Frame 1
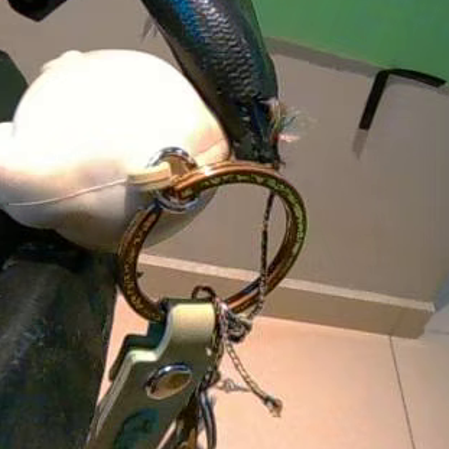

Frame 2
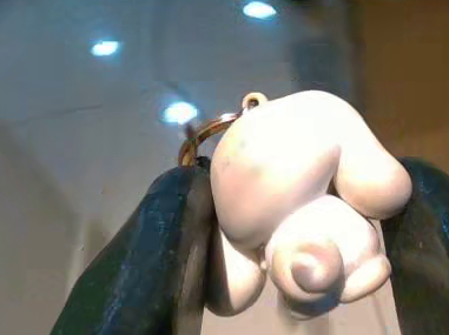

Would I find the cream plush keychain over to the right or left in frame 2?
right

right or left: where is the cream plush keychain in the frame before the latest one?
left

